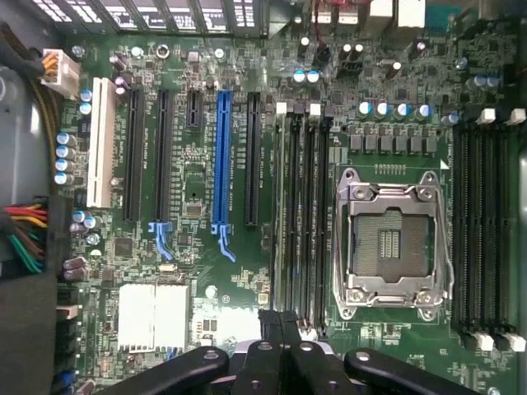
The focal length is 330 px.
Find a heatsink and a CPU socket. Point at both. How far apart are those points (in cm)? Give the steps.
Heatsink: pixel (152, 310), depth ~ 21.3 cm
CPU socket: pixel (390, 248), depth ~ 22.0 cm
Offset in the image plane ~ 16.5 cm
Depth offset = 22.0 - 21.3 = 0.7 cm
Straight-line distance = sqrt(offset in the image plane**2 + depth offset**2) = sqrt(16.5**2 + 0.7**2) = 16.5 cm
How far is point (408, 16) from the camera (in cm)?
19.9
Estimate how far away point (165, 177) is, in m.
0.222
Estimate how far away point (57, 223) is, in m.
0.206
